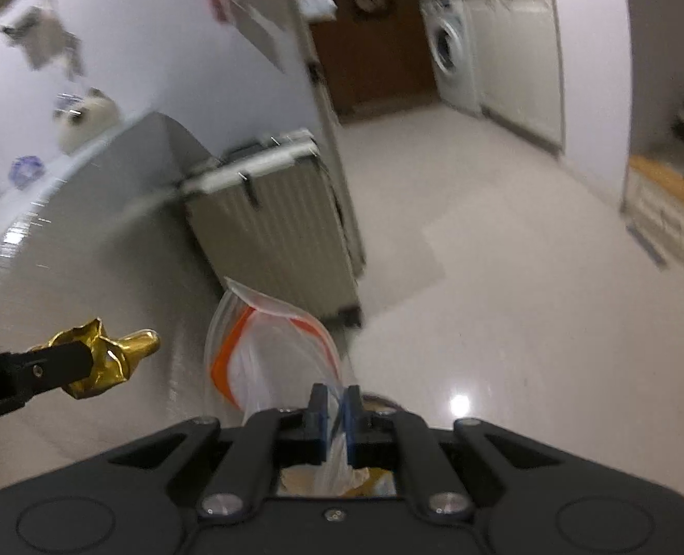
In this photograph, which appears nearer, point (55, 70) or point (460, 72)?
point (55, 70)

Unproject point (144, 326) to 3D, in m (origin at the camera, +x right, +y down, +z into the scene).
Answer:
(-0.326, 0.077, 0.573)

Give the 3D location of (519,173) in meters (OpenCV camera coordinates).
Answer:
(0.831, -0.501, 1.636)

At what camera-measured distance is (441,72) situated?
8.198 feet

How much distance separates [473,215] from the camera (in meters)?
1.444

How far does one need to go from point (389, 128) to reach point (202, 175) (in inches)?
73.93

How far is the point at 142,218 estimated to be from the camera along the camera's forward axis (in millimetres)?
668

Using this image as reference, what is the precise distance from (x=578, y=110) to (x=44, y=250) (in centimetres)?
176.8

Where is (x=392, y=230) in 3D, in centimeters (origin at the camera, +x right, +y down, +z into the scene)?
(19.7, -18.4, 148.7)

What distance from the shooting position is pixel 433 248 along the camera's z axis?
1337mm

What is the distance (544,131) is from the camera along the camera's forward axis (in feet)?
5.377

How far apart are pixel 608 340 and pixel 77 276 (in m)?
1.168

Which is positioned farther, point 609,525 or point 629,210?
point 629,210

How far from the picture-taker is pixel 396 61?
2.743 metres

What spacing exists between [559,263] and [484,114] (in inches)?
62.81

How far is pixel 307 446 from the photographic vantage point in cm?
9.0

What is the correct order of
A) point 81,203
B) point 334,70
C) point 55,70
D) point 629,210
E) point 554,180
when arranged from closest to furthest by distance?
1. point 81,203
2. point 55,70
3. point 629,210
4. point 554,180
5. point 334,70

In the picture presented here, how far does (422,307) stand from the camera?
1.135 meters

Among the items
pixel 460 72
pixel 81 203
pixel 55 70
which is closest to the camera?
pixel 81 203

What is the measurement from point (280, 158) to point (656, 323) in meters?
1.115

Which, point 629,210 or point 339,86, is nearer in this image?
point 629,210

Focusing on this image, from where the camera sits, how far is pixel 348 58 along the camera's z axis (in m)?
2.691

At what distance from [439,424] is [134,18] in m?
1.276
